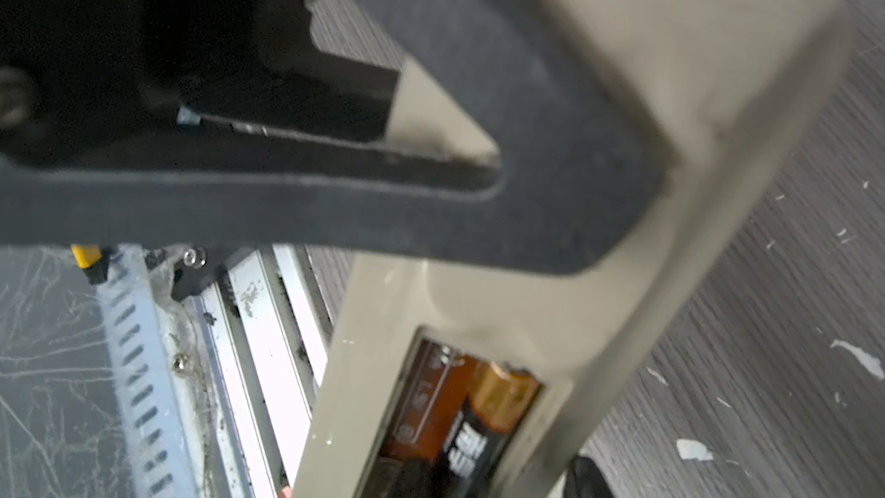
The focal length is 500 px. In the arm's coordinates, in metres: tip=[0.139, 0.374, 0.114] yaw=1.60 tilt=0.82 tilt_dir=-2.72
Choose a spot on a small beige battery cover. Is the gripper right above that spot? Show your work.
Small beige battery cover: pixel (709, 32)
Spot straight below the gripper: (495, 480)
Error right in the picture ≈ 0.044 m
Error up in the picture ≈ 0.052 m
Picture right, in the arm's axes = (cos(yaw), sin(yaw)) = (cos(1.60), sin(1.60)) = (-0.029, 1.000)
Picture up, in the arm's axes = (-sin(yaw), cos(yaw)) = (-1.000, -0.029)
Move = error right × picture right + error up × picture up = 0.044 × (-0.029, 1.000) + 0.052 × (-1.000, -0.029) = (-0.053, 0.042) m
Target = tip + move = (0.139, 0.374) + (-0.053, 0.042) = (0.086, 0.416) m
Distance to move = √((-0.053)² + 0.042²) = 0.068 m
Lined up (within 0.02 m)? 0.068 ≥ 0.02, so no
